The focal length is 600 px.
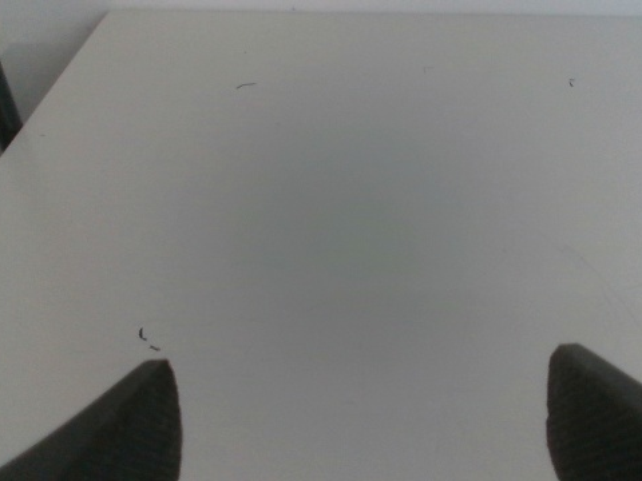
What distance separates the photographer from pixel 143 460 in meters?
0.10

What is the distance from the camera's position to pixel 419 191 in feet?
1.17

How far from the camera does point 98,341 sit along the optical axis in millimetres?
276

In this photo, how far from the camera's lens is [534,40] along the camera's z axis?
52.3 cm

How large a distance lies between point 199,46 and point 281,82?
0.10 metres

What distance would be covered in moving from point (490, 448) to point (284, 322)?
0.10 m

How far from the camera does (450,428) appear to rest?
238 millimetres

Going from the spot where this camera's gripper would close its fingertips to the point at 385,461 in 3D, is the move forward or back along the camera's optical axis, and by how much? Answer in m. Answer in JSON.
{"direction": "forward", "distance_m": 0.109}

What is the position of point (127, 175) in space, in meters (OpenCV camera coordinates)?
(-0.117, -0.039, 0.374)

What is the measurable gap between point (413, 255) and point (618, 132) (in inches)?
7.65

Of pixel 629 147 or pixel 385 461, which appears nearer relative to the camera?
pixel 385 461

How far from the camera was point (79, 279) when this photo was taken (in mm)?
306

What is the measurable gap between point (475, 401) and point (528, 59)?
345 mm

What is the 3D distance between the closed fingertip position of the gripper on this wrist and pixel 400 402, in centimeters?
13.4

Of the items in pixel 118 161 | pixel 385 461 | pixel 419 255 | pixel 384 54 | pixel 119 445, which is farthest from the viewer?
pixel 384 54

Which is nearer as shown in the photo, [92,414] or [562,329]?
[92,414]

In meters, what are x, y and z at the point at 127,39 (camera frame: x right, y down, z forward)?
(-0.166, -0.174, 0.534)

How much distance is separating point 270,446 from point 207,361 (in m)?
0.05

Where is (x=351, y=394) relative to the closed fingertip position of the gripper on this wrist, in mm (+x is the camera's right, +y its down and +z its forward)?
(3, 33, 131)

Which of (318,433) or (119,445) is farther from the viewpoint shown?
(318,433)

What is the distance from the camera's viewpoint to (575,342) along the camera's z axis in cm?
26.8

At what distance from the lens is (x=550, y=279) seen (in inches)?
11.77

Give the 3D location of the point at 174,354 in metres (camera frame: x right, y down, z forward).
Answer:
(-0.064, 0.050, 0.269)

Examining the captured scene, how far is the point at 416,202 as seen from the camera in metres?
0.35

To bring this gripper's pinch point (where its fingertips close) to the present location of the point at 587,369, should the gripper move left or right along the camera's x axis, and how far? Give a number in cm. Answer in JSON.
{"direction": "right", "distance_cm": 3.6}

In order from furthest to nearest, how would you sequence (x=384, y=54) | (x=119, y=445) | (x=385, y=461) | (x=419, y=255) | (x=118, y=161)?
(x=384, y=54) > (x=118, y=161) > (x=419, y=255) > (x=385, y=461) > (x=119, y=445)

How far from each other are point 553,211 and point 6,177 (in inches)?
12.75
